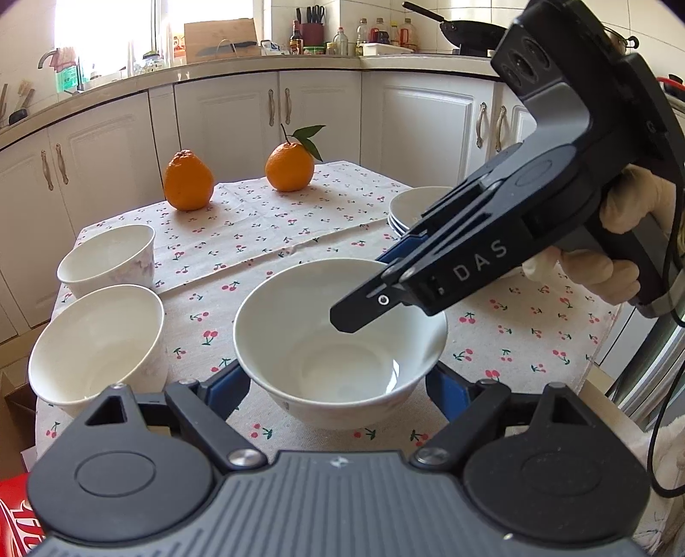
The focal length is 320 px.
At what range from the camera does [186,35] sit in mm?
989

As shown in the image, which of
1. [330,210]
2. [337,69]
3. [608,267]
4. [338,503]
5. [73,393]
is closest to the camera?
[338,503]

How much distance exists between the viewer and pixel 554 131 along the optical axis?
4.44 inches

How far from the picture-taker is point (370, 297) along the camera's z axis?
0.145 metres

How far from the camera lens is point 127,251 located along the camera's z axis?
0.959 feet

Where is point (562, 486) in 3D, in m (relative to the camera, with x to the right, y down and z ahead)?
(0.044, 0.039, 0.042)

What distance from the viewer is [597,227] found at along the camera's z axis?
0.368 ft

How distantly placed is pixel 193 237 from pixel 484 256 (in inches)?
14.63

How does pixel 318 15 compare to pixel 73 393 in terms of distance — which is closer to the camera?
pixel 73 393

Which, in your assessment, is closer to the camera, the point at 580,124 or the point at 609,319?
the point at 580,124

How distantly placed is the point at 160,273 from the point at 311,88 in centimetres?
106.2

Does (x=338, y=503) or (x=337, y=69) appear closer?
(x=338, y=503)

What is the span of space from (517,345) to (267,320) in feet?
0.648

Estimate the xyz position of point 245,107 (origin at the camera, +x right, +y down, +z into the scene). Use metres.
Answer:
(-0.335, -0.644, 0.973)

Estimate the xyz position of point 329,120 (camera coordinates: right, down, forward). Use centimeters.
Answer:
(-4.3, -68.2, 117.6)

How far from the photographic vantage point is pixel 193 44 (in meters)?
1.018

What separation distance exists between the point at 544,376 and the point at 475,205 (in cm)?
16.2

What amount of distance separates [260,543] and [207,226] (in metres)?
0.420

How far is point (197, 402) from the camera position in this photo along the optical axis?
0.268ft

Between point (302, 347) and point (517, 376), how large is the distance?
15.7cm

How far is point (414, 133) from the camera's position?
104.7 centimetres

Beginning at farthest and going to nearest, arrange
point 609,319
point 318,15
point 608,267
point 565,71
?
point 318,15 > point 609,319 > point 608,267 > point 565,71

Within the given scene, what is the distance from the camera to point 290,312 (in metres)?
0.183
